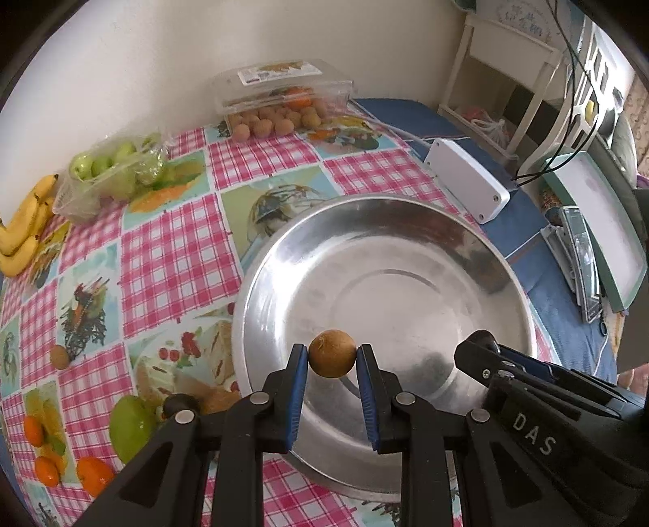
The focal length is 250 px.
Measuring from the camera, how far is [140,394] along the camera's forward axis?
14.1cm

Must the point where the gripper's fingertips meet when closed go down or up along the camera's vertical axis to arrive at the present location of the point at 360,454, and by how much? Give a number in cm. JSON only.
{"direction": "down", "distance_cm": 7.7}

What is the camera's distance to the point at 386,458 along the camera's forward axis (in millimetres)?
136

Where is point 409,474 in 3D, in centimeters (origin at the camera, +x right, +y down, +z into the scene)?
(1.9, 4.6, 4.5)

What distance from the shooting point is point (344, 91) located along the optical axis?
9.63 inches

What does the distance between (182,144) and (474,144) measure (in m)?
0.50

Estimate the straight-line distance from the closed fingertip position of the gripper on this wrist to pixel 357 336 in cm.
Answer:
5.4

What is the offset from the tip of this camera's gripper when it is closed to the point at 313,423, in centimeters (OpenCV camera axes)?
(-1.0, 5.5, 1.5)

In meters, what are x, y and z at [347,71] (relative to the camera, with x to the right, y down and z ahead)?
(0.034, -0.382, 0.323)

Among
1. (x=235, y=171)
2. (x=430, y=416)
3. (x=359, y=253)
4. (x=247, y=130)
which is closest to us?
(x=430, y=416)

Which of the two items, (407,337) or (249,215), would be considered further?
(249,215)

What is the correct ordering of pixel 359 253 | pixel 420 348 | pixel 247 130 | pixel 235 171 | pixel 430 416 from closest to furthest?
pixel 430 416
pixel 420 348
pixel 359 253
pixel 235 171
pixel 247 130

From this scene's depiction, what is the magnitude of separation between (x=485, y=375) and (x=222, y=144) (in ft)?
1.24

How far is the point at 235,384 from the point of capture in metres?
0.16

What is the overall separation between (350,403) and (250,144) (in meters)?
0.32

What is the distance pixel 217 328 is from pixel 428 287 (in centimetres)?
17.6

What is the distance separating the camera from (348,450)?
13.8cm

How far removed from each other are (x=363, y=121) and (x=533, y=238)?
0.31 metres

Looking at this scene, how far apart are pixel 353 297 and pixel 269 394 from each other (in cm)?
12.6

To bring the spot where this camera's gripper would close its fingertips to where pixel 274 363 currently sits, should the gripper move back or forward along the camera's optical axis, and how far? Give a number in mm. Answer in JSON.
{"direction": "forward", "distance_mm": 27}

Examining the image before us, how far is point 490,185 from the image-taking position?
21.5 cm

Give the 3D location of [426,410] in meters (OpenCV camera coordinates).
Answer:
(0.030, 0.039, 0.067)

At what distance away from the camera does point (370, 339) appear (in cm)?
18.0

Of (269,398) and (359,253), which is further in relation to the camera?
(359,253)

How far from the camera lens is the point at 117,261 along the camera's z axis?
0.618 ft

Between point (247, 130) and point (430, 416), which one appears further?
point (247, 130)

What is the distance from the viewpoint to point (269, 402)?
7.3 cm
